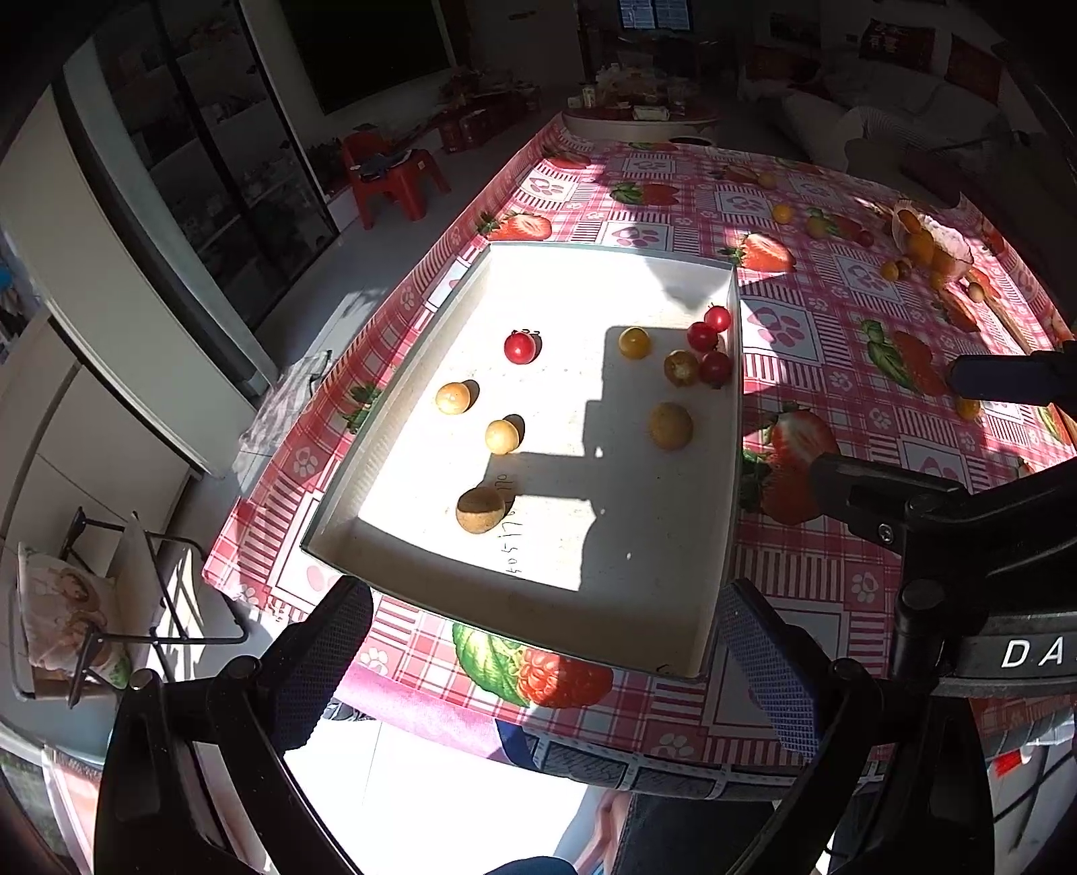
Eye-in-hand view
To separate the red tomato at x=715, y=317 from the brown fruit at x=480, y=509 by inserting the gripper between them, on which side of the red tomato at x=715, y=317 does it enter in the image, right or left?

Left

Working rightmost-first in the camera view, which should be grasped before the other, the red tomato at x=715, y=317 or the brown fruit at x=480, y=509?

The red tomato

